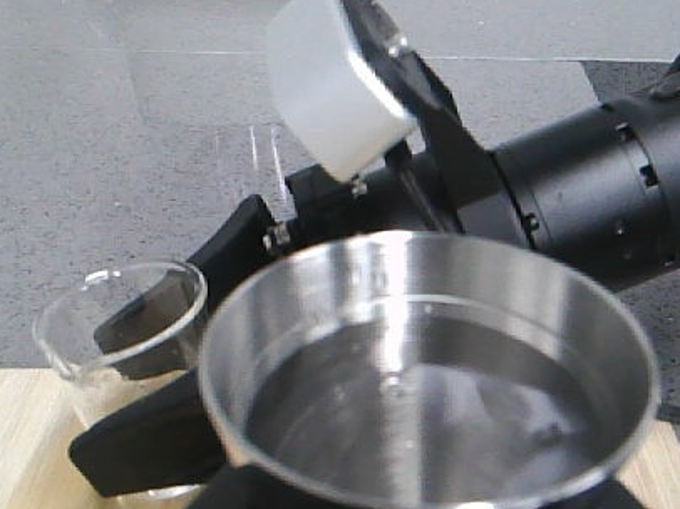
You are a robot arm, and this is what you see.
Guess how far the surface at (29, 42) is from the lens. Give it in m. Digits only. -> 0.708
What is the true 3D distance from the surface at (29, 42) to the surface at (538, 61)? Give it in m. Digits only. -> 0.420
0.2 m — is the surface at (303, 461) closer than that to the camera? -> Yes
Give me the depth of the surface at (508, 317). Give it in m. Digits only. -> 0.107
How far is the surface at (538, 61) from where the picture was taken? Give it in m. Digits only. -> 0.675
